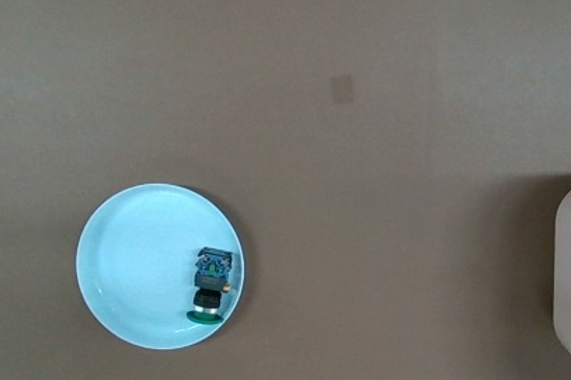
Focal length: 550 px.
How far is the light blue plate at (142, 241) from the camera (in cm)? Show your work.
Real size ≈ 18.2 cm
Edges: (159, 184), (159, 348)
Size in the image = 348 − 184 = 164 px
Distance = focal length × real size ÷ size in the image = 550 × 18.2 ÷ 164 = 61.0 cm
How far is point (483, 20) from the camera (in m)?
0.57
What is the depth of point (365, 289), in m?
0.60
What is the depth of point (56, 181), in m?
0.60
